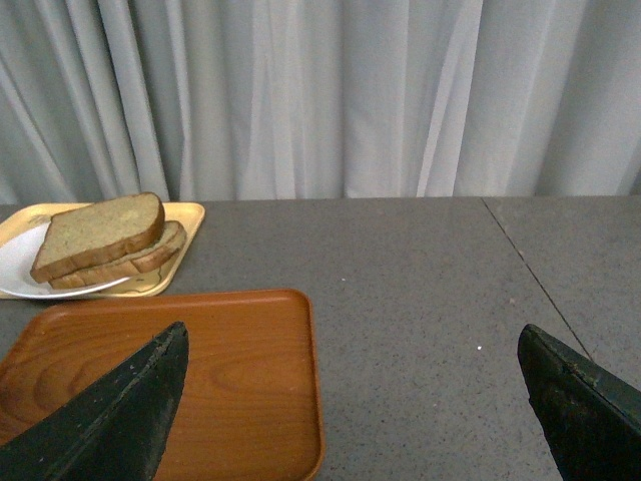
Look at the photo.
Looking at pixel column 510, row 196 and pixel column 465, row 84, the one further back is pixel column 510, row 196.
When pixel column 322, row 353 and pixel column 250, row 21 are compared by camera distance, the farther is pixel column 250, row 21.
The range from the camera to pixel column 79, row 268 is 0.450 m.
